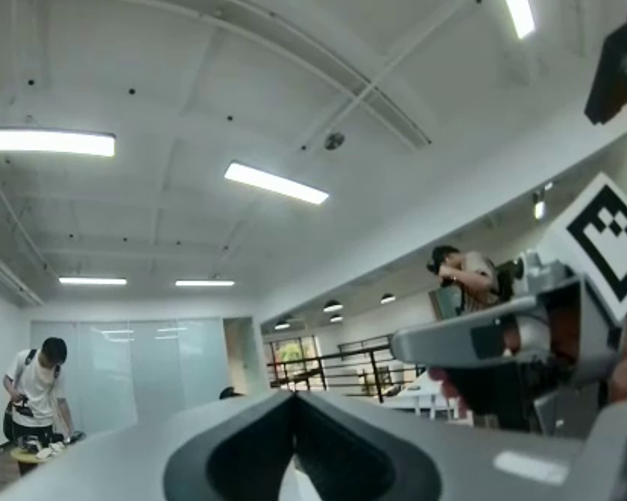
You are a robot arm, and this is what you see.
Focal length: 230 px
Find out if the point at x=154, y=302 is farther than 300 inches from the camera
No
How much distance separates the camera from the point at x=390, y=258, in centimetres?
The depth of the point at x=390, y=258 is 284.1 centimetres.
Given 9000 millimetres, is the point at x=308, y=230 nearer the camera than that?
Yes
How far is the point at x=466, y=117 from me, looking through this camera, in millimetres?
The point at x=466, y=117 has a depth from the camera of 2248 millimetres.
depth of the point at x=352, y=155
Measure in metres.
The point at x=352, y=155 appears at a camera distance of 2.745 metres.
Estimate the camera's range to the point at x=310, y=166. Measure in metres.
From the viewpoint of this photo, the point at x=310, y=166 is 2.783 metres away.
